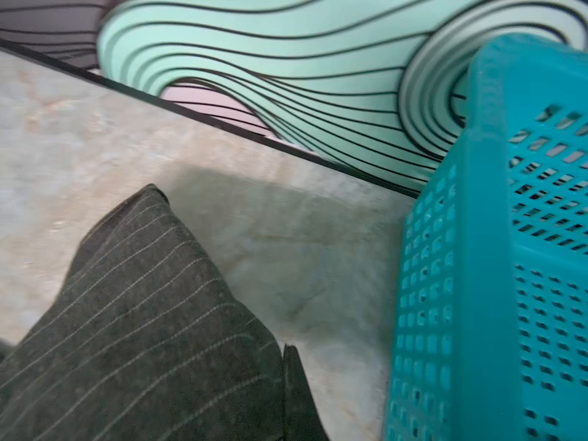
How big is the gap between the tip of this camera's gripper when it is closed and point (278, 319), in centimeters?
5.9

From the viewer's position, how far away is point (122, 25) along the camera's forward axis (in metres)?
0.160

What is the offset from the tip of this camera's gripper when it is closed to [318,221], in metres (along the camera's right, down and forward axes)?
(0.025, -0.049, 0.087)

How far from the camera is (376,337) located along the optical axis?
0.163 meters

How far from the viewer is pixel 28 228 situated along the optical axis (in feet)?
0.449

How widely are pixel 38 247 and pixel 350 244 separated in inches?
7.70

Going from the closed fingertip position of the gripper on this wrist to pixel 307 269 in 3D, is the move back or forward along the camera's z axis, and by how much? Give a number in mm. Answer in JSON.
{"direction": "forward", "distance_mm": 73}

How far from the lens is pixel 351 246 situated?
180mm

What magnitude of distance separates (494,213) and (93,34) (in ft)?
0.843

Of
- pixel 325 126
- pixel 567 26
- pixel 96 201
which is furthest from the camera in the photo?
pixel 325 126

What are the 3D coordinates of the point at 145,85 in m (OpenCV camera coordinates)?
(-0.117, -0.100, 0.186)

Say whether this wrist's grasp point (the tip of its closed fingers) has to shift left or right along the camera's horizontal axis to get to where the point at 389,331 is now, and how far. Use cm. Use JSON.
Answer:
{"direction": "right", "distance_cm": 6.9}

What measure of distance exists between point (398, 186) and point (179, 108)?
0.602 ft

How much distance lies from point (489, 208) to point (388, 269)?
0.098 metres

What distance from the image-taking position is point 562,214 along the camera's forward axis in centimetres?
17.7

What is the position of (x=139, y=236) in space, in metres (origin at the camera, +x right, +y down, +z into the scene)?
(-0.074, 0.007, 0.114)

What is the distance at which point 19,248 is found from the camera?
133 mm

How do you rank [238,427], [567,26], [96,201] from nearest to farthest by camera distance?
[238,427], [567,26], [96,201]

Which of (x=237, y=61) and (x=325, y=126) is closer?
(x=237, y=61)

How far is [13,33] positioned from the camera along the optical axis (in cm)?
17.6

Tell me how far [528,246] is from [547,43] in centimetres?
13.2

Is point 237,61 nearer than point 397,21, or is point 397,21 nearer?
point 397,21

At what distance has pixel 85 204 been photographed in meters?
0.148

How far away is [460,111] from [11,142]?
29.0cm

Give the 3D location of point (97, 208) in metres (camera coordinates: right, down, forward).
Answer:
(-0.125, -0.007, 0.149)

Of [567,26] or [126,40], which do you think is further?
[126,40]

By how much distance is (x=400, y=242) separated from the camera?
0.190m
